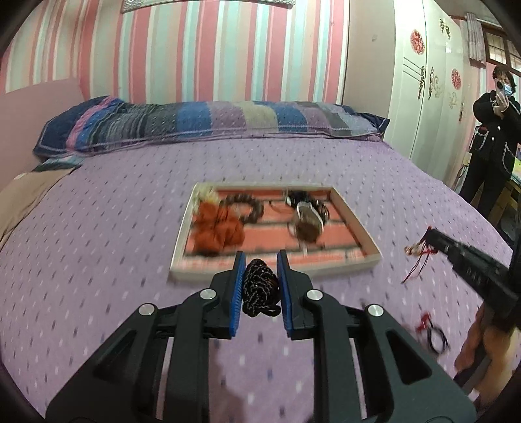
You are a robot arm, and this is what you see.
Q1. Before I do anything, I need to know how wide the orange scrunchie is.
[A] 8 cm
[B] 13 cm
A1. [A] 8 cm

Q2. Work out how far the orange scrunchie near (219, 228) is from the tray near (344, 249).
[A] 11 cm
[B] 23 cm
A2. [B] 23 cm

